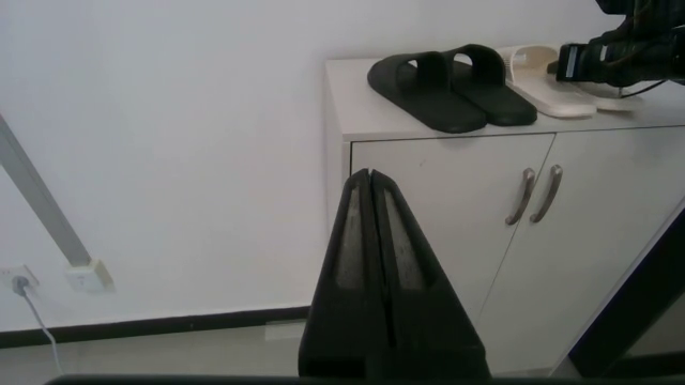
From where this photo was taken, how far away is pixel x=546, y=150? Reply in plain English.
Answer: I'd estimate 45.9 cm.
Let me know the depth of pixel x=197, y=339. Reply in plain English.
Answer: I'd estimate 103.8 cm.
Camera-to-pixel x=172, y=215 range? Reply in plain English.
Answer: 80.8 cm, roughly.
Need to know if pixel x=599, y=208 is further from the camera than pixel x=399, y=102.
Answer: Yep
